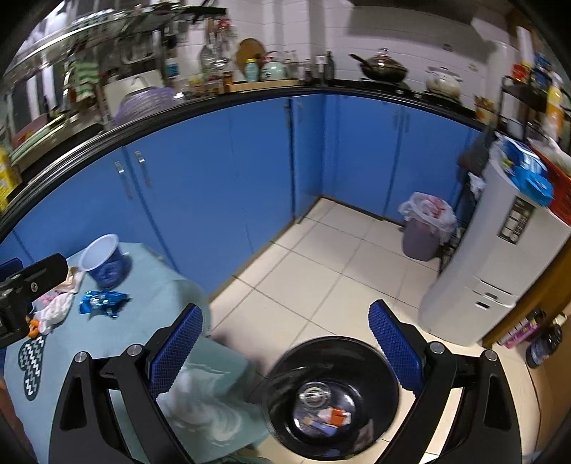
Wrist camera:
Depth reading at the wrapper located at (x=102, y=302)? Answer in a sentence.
The distance between the lens and the wrapper located at (x=102, y=302) is 0.220 m.

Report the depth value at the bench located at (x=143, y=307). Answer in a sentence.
From where the picture was taken, the bench located at (x=143, y=307) is about 0.243 m away.

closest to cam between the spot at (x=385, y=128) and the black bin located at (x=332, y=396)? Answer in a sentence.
Looking at the spot at (x=385, y=128) and the black bin located at (x=332, y=396), the camera sits closer to the black bin located at (x=332, y=396).

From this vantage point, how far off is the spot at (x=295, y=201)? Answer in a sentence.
In camera coordinates, the spot at (x=295, y=201) has a depth of 1.228 m.

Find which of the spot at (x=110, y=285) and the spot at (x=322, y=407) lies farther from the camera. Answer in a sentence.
Comparing how far the spot at (x=110, y=285) and the spot at (x=322, y=407) are from the camera, the farther is the spot at (x=322, y=407).

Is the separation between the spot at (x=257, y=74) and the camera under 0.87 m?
no

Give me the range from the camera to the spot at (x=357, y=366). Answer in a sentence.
In camera coordinates, the spot at (x=357, y=366) has a depth of 0.381 m.

